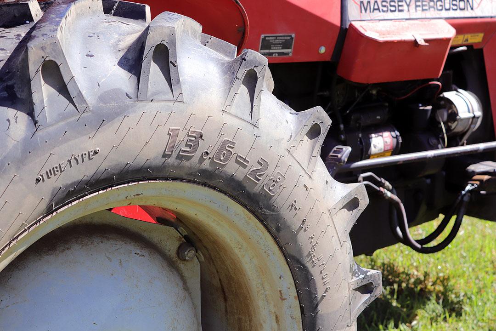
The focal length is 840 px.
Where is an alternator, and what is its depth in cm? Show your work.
Pixel: (459, 113)
Opposite edges: (453, 91), (466, 139)
Size in pixels = sqrt((466 - 453)^2 + (139 - 91)^2) = 50 px
Physical size: about 15.3 cm
Depth = focal length * physical size / size in pixels = 840 * 15.3 / 50 = 257.0 cm
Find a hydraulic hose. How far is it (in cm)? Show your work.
Pixel: (403, 225)
Opposite edges: (359, 180), (459, 229)
Size in pixels = sqrt((459 - 359)^2 + (229 - 180)^2) = 111 px
Physical size: about 33.4 cm
Depth = focal length * physical size / size in pixels = 840 * 33.4 / 111 = 252.8 cm
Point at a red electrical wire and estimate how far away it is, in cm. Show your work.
Pixel: (420, 87)
Opposite edges: (394, 98), (441, 83)
Size in pixels = sqrt((441 - 394)^2 + (98 - 83)^2) = 49 px
Physical size: about 14.7 cm
Depth = focal length * physical size / size in pixels = 840 * 14.7 / 49 = 252.0 cm
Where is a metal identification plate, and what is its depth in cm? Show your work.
Pixel: (277, 44)
Opposite edges: (260, 46), (293, 43)
Size in pixels = sqrt((293 - 260)^2 + (46 - 43)^2) = 33 px
Physical size: about 8.9 cm
Depth = focal length * physical size / size in pixels = 840 * 8.9 / 33 = 226.5 cm
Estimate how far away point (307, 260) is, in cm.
196.7
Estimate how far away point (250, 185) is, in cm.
185.3
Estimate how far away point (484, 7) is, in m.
2.56
